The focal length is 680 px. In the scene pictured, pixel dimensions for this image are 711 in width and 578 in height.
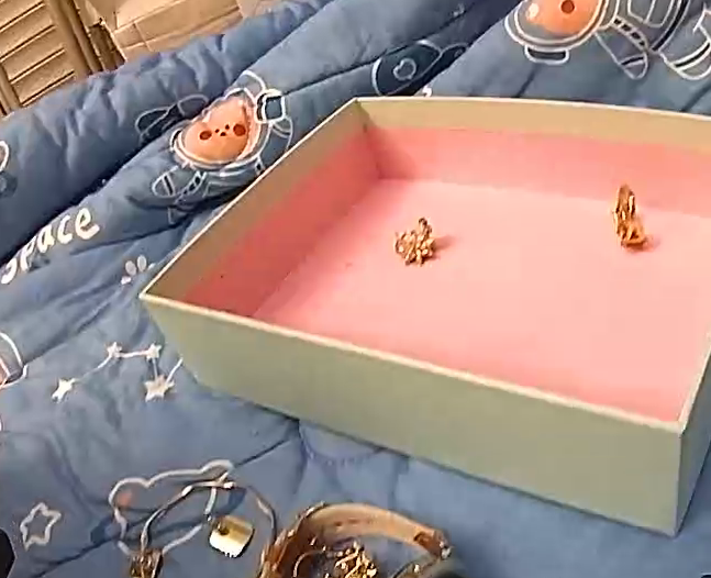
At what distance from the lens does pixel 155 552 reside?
0.217m

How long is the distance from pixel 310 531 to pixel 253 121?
0.240 meters

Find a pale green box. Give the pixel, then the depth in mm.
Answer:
[436,415], 184 mm

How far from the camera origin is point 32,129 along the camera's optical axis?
0.362 m

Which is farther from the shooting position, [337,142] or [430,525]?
[337,142]

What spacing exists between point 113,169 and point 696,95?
1.041 feet

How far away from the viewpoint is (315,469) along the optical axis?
22.5cm

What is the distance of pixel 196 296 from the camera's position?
0.271 metres

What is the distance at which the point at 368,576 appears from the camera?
18.2 centimetres

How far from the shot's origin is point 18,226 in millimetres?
373

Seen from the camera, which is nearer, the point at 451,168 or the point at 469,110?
the point at 469,110

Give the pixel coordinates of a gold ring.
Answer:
(630, 215)

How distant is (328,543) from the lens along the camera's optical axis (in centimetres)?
19.2

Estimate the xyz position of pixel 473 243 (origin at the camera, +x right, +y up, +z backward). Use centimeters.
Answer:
(5.0, 2.0, -28.7)

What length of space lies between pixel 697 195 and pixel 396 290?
0.130m

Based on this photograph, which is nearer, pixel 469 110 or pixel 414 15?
pixel 469 110

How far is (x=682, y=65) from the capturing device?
26.4 cm

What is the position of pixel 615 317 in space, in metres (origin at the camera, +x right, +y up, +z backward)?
(0.092, -0.009, -0.228)

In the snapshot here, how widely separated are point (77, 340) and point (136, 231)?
0.075 metres
